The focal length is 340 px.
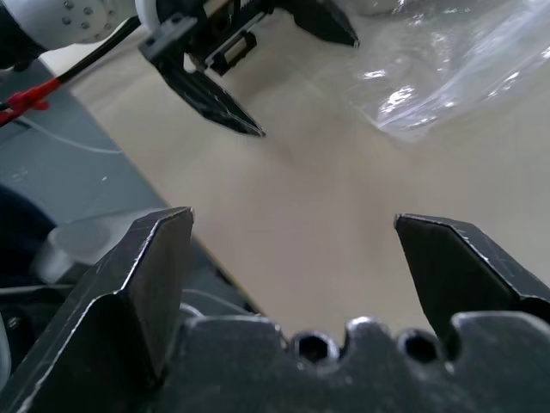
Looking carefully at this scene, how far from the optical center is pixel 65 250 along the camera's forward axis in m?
0.341

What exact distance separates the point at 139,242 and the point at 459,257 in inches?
2.65

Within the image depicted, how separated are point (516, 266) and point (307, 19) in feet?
0.632

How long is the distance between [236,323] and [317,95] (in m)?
0.193

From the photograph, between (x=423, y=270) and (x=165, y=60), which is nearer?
(x=423, y=270)

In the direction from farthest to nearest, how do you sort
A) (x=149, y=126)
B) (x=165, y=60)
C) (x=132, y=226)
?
(x=149, y=126) > (x=165, y=60) > (x=132, y=226)

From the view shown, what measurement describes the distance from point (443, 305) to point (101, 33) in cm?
28.1

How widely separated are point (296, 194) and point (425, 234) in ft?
0.412

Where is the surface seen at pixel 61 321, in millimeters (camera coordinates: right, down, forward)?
(-34, 19, 55)

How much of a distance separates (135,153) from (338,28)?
0.541 ft

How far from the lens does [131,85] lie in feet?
0.904

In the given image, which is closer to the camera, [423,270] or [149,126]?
[423,270]

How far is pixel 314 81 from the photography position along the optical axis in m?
0.225

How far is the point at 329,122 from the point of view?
8.46 inches

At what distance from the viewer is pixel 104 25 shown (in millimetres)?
242

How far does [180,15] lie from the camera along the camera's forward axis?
0.611 feet

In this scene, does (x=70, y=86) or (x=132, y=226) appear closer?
(x=132, y=226)

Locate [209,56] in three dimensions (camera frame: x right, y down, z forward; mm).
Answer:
(-37, -89, 202)

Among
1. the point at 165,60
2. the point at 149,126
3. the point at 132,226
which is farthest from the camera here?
the point at 149,126

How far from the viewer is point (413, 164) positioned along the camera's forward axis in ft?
0.635

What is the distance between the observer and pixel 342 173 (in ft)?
0.671

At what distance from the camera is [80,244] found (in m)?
0.348

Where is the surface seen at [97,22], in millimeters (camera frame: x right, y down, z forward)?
(-123, -130, 238)
